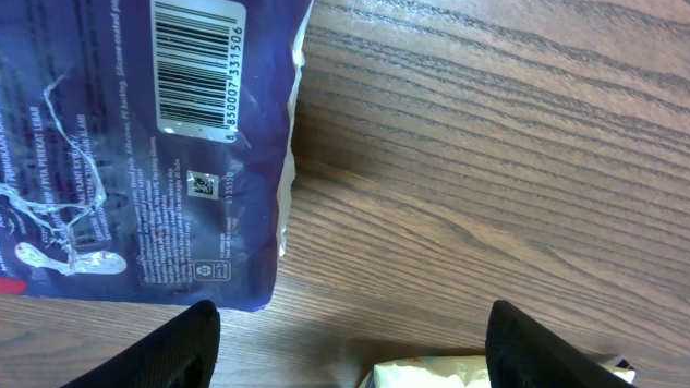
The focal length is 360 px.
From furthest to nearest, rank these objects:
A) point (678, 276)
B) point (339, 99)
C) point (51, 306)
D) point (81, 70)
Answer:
1. point (678, 276)
2. point (51, 306)
3. point (339, 99)
4. point (81, 70)

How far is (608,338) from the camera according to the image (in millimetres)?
269

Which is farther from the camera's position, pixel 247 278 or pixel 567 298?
pixel 567 298

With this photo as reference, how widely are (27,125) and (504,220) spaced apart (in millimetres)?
196

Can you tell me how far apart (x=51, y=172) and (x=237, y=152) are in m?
0.044

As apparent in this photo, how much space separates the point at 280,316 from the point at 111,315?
0.313 feet

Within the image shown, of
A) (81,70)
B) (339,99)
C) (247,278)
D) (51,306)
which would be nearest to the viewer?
(81,70)

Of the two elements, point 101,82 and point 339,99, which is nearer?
point 101,82

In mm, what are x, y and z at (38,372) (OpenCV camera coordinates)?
(-193, 112, 222)

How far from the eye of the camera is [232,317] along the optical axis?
21.3cm

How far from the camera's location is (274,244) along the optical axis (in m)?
0.123

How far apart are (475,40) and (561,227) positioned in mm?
123

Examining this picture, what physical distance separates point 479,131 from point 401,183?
0.139 ft

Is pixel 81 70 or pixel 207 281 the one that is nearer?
pixel 81 70

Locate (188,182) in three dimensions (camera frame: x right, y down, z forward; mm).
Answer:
(-42, -3, 95)

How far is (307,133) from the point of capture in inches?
5.98

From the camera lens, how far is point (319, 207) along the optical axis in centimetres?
17.4

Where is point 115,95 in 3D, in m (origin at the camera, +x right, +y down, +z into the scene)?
(-0.052, -0.022, 0.079)

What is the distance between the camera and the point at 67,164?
8.5 cm

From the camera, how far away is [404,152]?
0.531ft

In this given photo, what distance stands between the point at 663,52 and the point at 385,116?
0.394 ft

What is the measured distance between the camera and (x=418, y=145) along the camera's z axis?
0.526ft

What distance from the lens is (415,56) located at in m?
0.138
